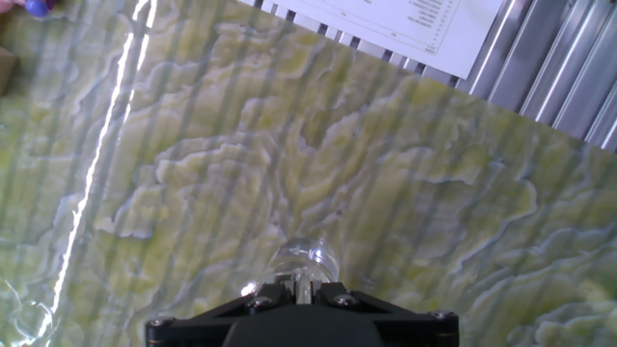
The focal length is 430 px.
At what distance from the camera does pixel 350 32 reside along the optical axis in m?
0.490

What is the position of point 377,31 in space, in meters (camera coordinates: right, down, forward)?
(0.073, -0.154, 0.486)

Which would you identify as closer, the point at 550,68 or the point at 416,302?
the point at 550,68

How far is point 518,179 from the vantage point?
500mm

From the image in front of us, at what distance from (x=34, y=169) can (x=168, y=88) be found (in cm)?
21.4

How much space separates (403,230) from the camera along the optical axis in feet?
1.728

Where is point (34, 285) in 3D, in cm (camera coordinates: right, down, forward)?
(-38.1, 16.0, 60.0)

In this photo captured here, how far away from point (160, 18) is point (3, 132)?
0.852 feet

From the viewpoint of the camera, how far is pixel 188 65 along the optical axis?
20.38 inches

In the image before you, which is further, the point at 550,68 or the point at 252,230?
the point at 252,230

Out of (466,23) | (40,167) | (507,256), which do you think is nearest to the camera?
(466,23)

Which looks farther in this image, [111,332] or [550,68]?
[111,332]

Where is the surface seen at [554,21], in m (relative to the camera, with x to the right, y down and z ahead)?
(0.259, -0.157, 0.466)

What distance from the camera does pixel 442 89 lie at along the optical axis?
490 millimetres

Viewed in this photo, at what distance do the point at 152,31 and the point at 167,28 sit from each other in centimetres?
1.8

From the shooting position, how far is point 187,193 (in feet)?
1.801

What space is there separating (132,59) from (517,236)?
0.502 meters

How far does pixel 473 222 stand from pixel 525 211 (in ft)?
0.193

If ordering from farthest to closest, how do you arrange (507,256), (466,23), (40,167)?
(40,167) > (507,256) > (466,23)

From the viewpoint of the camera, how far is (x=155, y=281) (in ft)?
1.897

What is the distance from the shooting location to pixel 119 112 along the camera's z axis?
21.21 inches

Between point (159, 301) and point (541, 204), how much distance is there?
49.2 centimetres

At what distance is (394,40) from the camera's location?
48.6cm
